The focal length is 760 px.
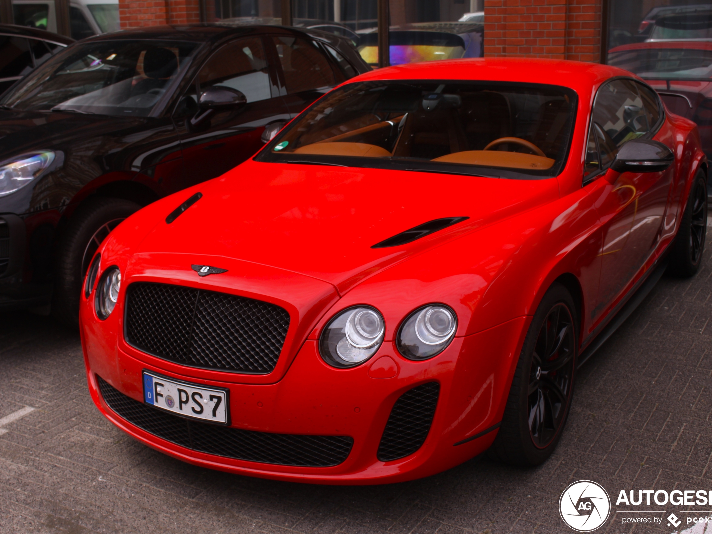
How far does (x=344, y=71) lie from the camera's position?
6386 millimetres

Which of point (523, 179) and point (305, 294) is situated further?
point (523, 179)

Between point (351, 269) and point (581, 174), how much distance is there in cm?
137

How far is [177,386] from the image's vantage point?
267cm

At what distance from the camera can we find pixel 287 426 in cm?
254

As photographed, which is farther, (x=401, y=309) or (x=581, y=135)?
(x=581, y=135)

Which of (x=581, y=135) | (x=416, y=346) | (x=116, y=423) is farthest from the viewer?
(x=581, y=135)

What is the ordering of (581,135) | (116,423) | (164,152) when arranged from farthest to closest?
(164,152)
(581,135)
(116,423)

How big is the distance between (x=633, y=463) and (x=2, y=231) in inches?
129

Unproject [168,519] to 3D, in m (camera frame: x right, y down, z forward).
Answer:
(-0.68, 0.91, 2.74)

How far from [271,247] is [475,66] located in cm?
191

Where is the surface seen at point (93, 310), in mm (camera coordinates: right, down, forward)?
(-1053, 175, 3030)

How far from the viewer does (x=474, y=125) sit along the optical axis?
12.5ft

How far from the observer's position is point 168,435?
9.28 ft

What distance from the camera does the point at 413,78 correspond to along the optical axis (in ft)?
13.6

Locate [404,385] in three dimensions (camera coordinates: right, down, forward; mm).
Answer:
(155, 382, 2437)

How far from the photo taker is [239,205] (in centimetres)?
327

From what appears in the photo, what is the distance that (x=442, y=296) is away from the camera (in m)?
2.52

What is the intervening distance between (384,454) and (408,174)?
1446mm

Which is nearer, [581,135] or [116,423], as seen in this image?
[116,423]

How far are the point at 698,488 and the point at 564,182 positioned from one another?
1.34 meters

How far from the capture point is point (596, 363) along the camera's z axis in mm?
4037

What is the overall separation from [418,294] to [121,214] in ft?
8.62
